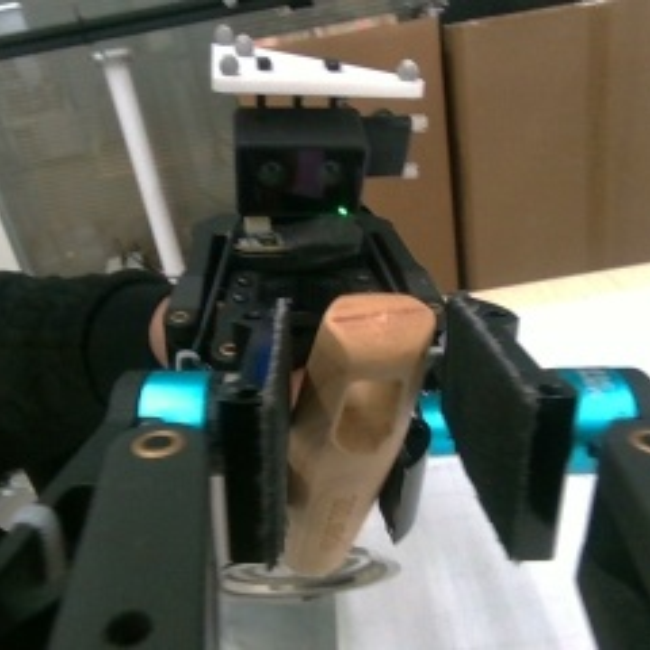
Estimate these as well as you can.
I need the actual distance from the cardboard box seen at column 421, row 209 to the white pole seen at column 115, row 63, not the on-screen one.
1128 mm
